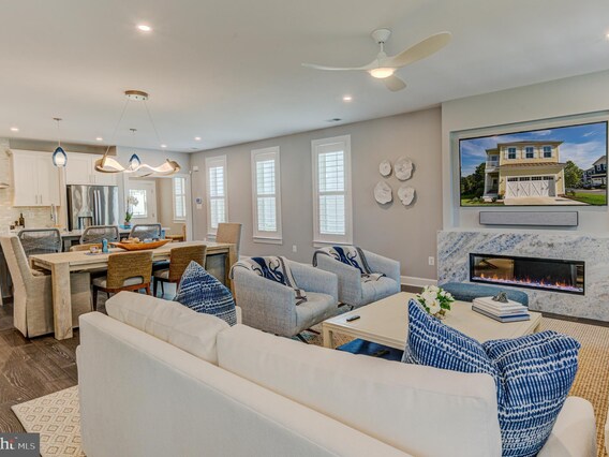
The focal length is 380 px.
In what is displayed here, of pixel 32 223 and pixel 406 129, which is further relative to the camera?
pixel 32 223

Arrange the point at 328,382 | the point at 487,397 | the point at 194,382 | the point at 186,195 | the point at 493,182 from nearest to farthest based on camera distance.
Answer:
the point at 487,397 → the point at 328,382 → the point at 194,382 → the point at 493,182 → the point at 186,195

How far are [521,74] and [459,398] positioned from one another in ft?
14.1

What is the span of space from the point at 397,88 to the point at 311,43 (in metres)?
0.84

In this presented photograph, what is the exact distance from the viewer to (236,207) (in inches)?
335

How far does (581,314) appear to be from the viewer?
13.7 ft

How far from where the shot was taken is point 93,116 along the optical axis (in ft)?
18.4

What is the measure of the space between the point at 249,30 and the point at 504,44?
7.23 ft

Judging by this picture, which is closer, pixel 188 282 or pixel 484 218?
pixel 188 282

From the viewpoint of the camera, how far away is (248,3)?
2604mm

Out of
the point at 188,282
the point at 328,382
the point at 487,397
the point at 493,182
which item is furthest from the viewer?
the point at 493,182

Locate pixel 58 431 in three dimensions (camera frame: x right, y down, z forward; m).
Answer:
(-1.40, 1.16, 2.20)

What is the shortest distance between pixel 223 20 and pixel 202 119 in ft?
10.7

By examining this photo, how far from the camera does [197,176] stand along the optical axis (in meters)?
9.46

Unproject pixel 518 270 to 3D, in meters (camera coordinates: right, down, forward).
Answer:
(2.62, 0.52, 4.66)

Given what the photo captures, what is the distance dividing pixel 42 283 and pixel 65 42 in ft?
7.48

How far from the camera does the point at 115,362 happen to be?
1588mm

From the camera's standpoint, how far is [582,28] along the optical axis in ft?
9.92

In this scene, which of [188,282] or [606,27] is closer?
[188,282]

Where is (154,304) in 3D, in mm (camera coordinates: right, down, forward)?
(-667, 337, 1714)

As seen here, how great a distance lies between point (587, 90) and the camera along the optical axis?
161 inches

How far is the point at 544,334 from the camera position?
3.71ft

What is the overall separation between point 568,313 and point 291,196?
15.5 feet
